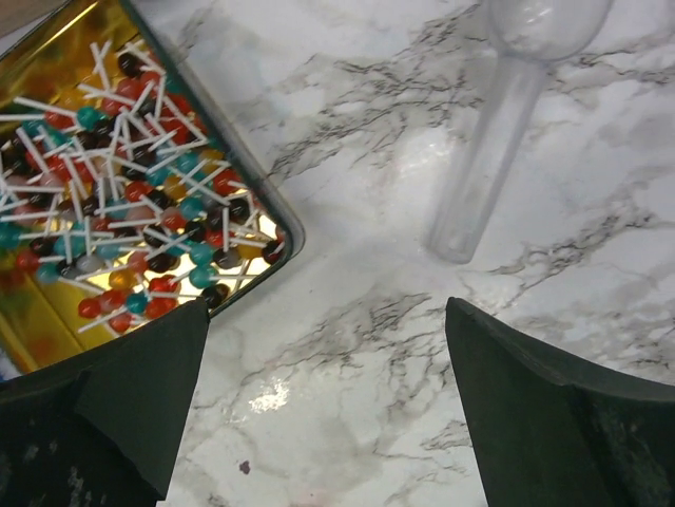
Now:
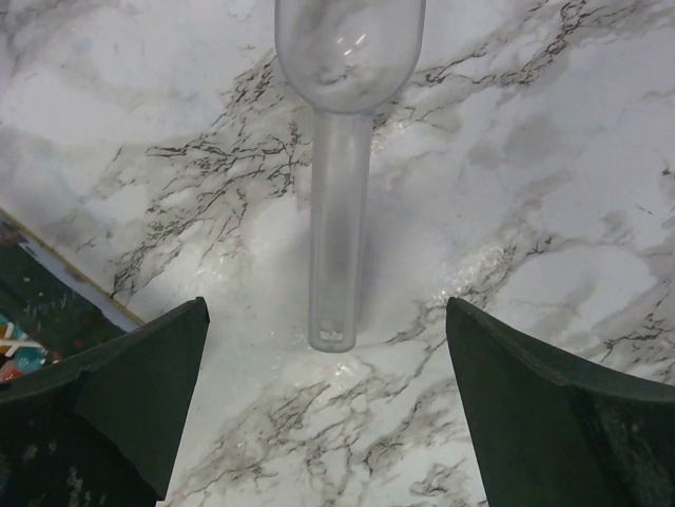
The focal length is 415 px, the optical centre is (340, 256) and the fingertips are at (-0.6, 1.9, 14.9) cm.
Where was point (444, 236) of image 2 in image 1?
[561, 193]
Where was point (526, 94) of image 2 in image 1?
[659, 92]
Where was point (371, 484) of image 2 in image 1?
[441, 395]
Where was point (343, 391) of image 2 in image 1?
[440, 305]
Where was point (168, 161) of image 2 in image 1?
[350, 75]
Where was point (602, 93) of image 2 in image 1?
out of view
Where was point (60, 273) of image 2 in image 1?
[233, 146]
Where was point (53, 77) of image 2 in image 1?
out of view
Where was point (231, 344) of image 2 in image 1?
[356, 242]
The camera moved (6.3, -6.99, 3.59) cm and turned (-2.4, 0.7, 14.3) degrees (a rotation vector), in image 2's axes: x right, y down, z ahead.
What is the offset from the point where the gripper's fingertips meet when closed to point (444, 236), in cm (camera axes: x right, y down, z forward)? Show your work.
Match in image 1: (561, 193)
Lens distortion: small
Without the rotation = (561, 193) rotated by (2.4, -0.7, -14.3) degrees = (532, 123)
Disparity in y = 123 - 236 = -113 px
Pixels from centre = 123 - 256 = -133 px
Depth = (focal length * move down - pixels from centre * move ahead) / disparity = (415 * (-6.99) - (-133) * 3.59) / (-113) = (-2900.85 - (-477.47)) / (-113) = -2423.38 / (-113) = 21.4 cm
Right of the camera = (x - centre x) * depth / focal length = (444 - 340) * 21.4 / 415 = 5.4 cm
Down from the camera = (y - centre y) * depth / focal length = (236 - 256) * 21.4 / 415 = -1.0 cm
Offset = (right, down, depth) - fingertips = (5.4, -1.0, 21.4) - (-0.6, 1.9, 14.9) = (6.0, -2.9, 6.5) cm
Between the fingers? no
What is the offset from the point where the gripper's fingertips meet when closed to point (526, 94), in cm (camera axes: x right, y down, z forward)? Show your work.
Match in image 1: (659, 92)
Lens distortion: small
Without the rotation = (659, 92) rotated by (2.4, -0.7, -14.3) degrees = (605, -1)
Disparity in y = -1 - 94 = -95 px
Pixels from centre = -1 - 256 = -257 px
Depth = (focal length * move down - pixels from centre * move ahead) / disparity = (415 * (-6.99) - (-257) * 3.59) / (-95) = (-2900.85 - (-922.63)) / (-95) = -1978.22 / (-95) = 20.8 cm
Right of the camera = (x - centre x) * depth / focal length = (526 - 340) * 20.8 / 415 = 9.3 cm
Down from the camera = (y - centre y) * depth / focal length = (94 - 256) * 20.8 / 415 = -8.1 cm
Offset = (right, down, depth) - fingertips = (9.3, -8.1, 20.8) - (-0.6, 1.9, 14.9) = (9.9, -10.0, 5.9) cm
Between the fingers? no
